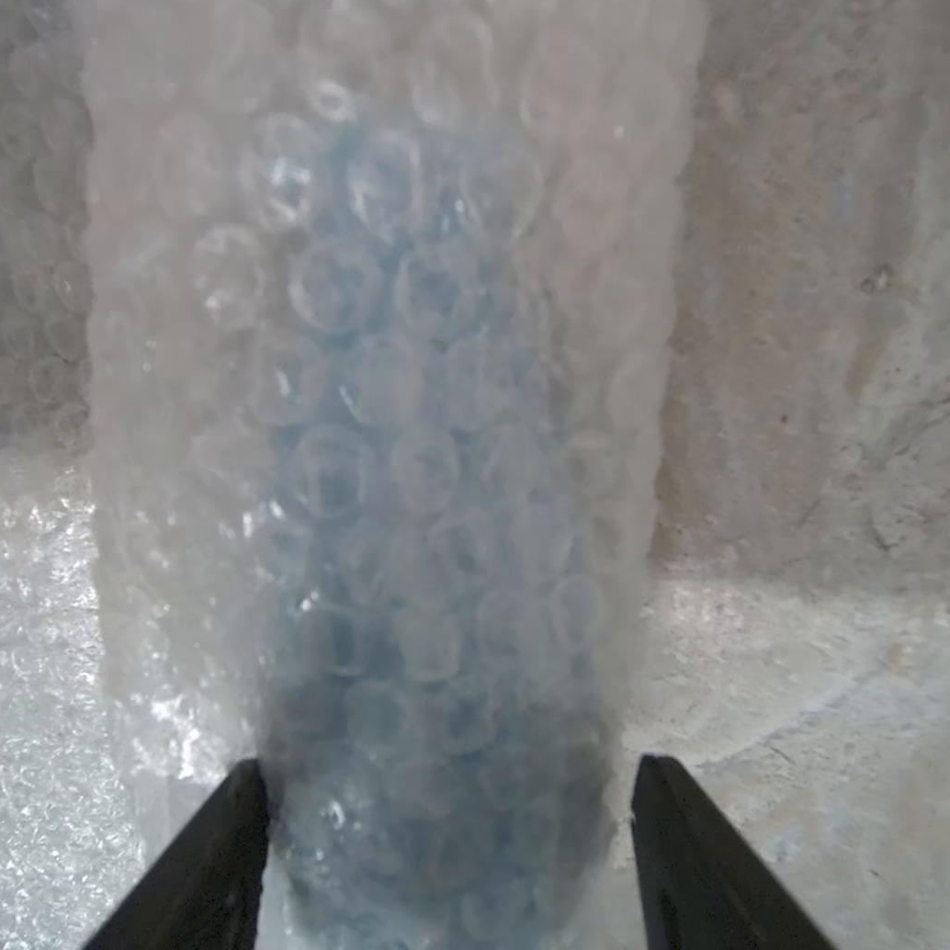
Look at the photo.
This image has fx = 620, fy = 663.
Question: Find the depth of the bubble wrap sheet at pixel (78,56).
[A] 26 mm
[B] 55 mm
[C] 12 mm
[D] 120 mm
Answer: D

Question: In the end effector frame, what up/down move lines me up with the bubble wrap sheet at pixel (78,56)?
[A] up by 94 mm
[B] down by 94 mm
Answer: A

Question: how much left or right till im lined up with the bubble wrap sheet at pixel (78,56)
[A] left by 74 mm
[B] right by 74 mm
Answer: A

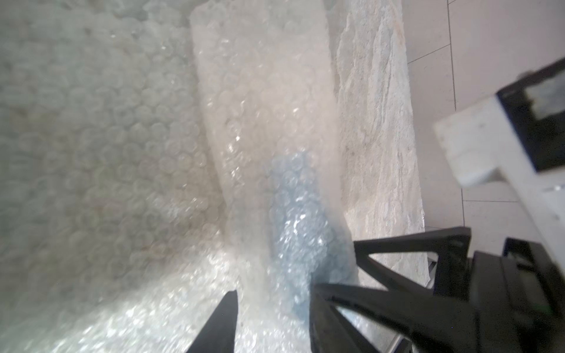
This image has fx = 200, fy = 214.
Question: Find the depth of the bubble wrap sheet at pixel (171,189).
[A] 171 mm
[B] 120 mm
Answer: B

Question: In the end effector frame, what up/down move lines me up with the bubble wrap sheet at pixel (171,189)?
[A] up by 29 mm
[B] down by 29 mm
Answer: A

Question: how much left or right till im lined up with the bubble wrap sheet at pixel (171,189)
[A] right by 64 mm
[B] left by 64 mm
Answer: B

